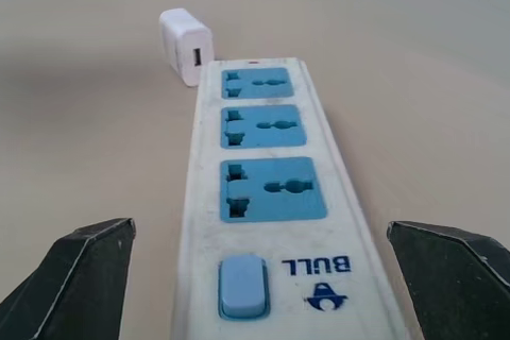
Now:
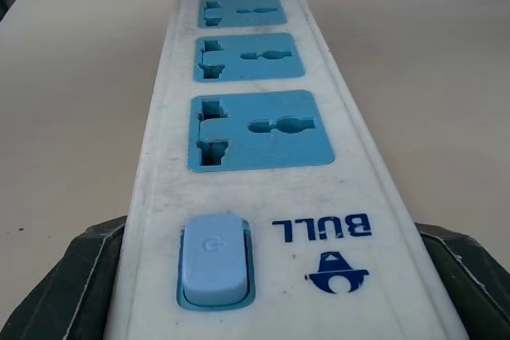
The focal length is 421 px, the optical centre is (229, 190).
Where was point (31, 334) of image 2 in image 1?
on the gripper
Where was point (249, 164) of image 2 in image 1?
moved
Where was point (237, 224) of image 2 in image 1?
moved
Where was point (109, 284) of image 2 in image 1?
on the gripper
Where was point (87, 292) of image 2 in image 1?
on the gripper
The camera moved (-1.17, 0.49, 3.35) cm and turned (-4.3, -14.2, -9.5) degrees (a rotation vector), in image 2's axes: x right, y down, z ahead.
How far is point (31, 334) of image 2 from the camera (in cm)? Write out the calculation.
In image 1: it moves with the camera, so can't triangulate
Depth by eye ≈ 5.8 cm
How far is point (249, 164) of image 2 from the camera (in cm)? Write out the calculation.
In image 1: it moved, so can't triangulate
Depth by eye ≈ 9.1 cm
